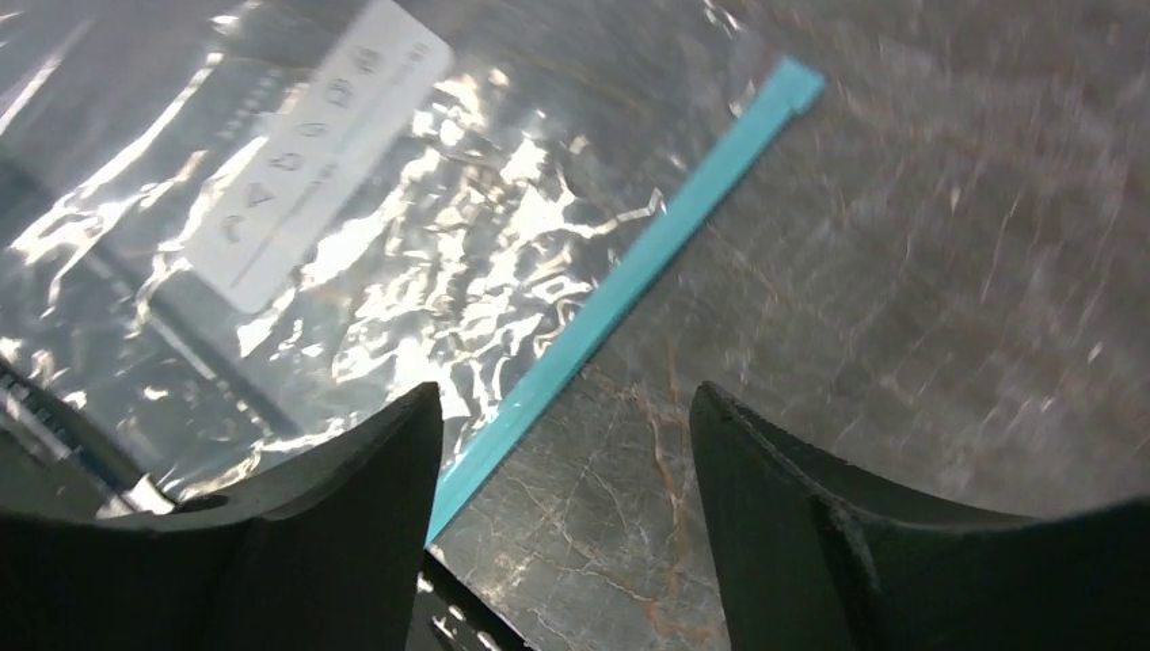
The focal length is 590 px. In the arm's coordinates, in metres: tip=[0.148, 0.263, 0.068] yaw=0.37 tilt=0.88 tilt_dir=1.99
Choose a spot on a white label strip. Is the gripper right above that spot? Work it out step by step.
White label strip: at (281, 202)
Where the gripper would land: (579, 372)
Gap right in the picture ≈ -0.112 m
Gap up in the picture ≈ 0.063 m
Picture right, in the arm's axes = (cos(yaw), sin(yaw)) = (cos(0.37), sin(0.37)) = (0.932, 0.362)
Picture up, in the arm's axes = (-sin(yaw), cos(yaw)) = (-0.362, 0.932)
Move = gap right × picture right + gap up × picture up = -0.112 × (0.932, 0.362) + 0.063 × (-0.362, 0.932) = (-0.127, 0.018) m
Target = tip + move = (0.148, 0.263) + (-0.127, 0.018) = (0.021, 0.281) m
Distance to move = √((-0.127)² + 0.018²) = 0.128 m
Lined up (within 0.02 m)? 0.128 ≥ 0.02, so no
